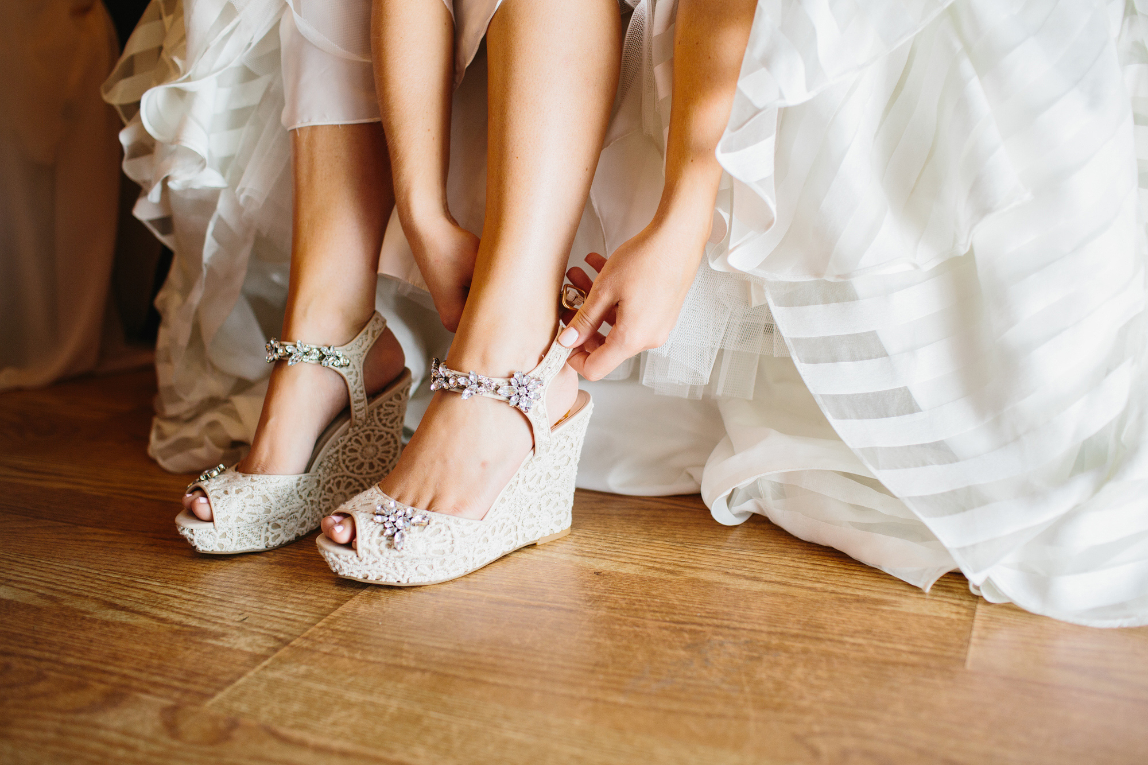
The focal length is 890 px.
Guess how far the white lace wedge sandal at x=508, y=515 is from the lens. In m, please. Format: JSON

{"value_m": 0.601}

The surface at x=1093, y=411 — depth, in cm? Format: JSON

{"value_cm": 53.4}

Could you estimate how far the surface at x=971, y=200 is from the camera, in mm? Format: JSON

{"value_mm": 524}

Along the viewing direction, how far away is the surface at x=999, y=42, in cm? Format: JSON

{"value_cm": 53.2}

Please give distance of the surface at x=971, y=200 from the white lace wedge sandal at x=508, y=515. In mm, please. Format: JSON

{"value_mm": 348}

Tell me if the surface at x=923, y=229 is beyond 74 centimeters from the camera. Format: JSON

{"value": false}

